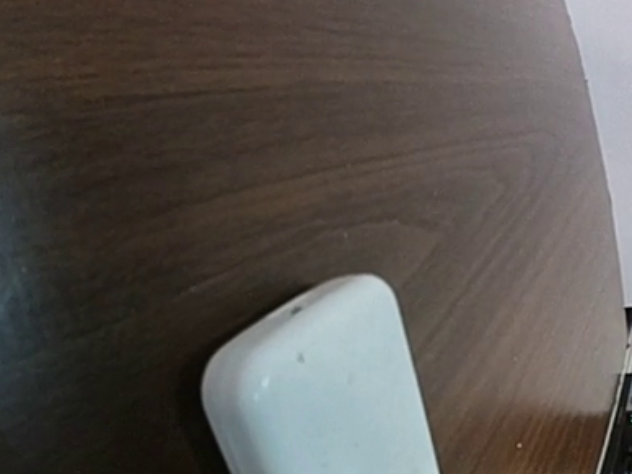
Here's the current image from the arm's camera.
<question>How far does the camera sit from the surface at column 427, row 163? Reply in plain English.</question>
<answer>Looking through the camera, the surface at column 427, row 163 is about 19 centimeters away.</answer>
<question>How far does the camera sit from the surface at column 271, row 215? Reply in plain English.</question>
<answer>Looking through the camera, the surface at column 271, row 215 is about 12 centimeters away.</answer>
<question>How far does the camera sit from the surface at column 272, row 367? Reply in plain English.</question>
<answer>Looking through the camera, the surface at column 272, row 367 is about 9 centimeters away.</answer>
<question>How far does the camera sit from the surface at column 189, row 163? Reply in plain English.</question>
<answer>Looking through the camera, the surface at column 189, row 163 is about 11 centimeters away.</answer>
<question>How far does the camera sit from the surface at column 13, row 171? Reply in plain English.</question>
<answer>Looking through the camera, the surface at column 13, row 171 is about 8 centimeters away.</answer>
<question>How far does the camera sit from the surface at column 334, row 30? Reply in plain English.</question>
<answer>Looking through the camera, the surface at column 334, row 30 is about 16 centimeters away.</answer>
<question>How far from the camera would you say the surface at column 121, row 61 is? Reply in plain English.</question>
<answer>In camera coordinates, the surface at column 121, row 61 has a depth of 10 centimeters.</answer>
